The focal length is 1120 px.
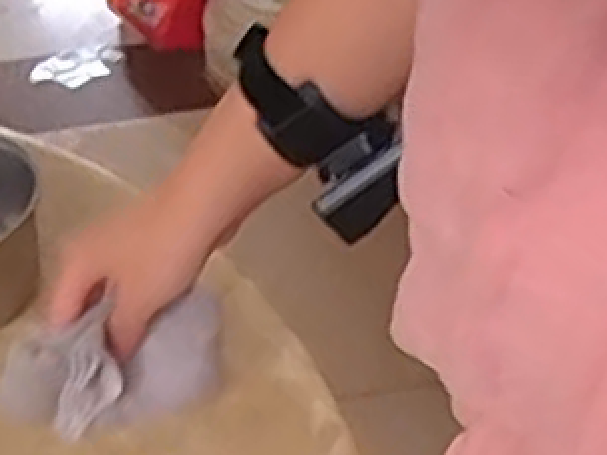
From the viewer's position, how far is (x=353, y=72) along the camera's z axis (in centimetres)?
49.2

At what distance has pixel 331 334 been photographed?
1.67 meters

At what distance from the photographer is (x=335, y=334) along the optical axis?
1666mm

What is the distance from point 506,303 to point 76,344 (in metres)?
0.40

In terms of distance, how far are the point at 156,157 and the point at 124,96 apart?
10.05 inches

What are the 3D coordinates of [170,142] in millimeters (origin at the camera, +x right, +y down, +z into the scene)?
(-247, -159, 2127)

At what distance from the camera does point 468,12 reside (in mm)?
220

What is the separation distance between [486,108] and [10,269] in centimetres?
56.4

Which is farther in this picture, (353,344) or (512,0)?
(353,344)

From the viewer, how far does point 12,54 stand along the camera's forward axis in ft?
7.88

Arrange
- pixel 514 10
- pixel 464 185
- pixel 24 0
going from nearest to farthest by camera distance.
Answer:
pixel 514 10 < pixel 464 185 < pixel 24 0

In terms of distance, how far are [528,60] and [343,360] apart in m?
1.45

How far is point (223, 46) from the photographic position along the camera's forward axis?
2.30 metres

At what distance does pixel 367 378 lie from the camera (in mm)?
1612

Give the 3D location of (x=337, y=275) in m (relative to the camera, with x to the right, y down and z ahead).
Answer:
(0.051, 0.072, 1.683)

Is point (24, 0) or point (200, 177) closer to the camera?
point (200, 177)

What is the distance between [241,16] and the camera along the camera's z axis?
89.89 inches

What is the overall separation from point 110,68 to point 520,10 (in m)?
2.23

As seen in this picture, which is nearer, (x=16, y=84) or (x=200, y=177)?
(x=200, y=177)

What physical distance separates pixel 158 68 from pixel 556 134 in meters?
2.17

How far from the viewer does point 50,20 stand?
8.244 feet

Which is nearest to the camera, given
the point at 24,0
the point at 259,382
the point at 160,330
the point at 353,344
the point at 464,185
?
the point at 464,185

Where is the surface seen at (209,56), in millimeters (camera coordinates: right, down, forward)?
(-187, -345, 2297)
